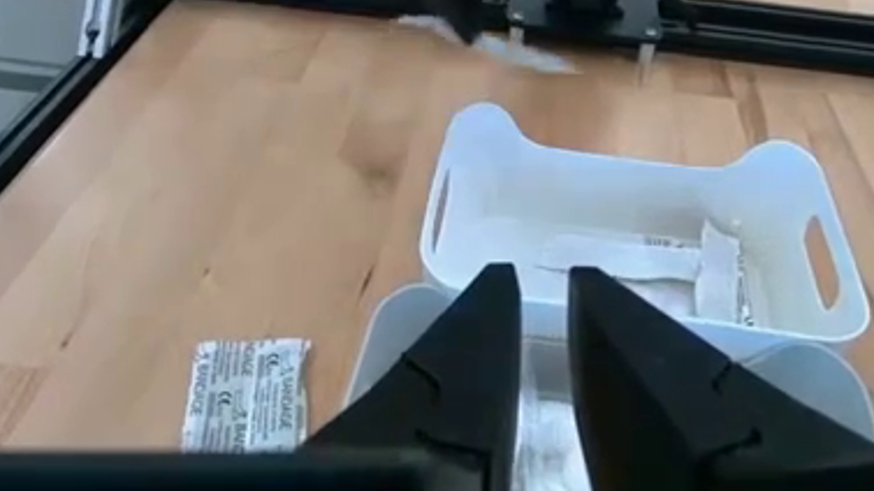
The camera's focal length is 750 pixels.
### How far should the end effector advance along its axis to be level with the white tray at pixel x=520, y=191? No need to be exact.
About 13 in

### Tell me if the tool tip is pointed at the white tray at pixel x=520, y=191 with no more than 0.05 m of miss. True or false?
False

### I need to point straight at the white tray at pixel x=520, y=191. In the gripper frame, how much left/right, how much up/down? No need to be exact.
1 in to the right, then 4 in down

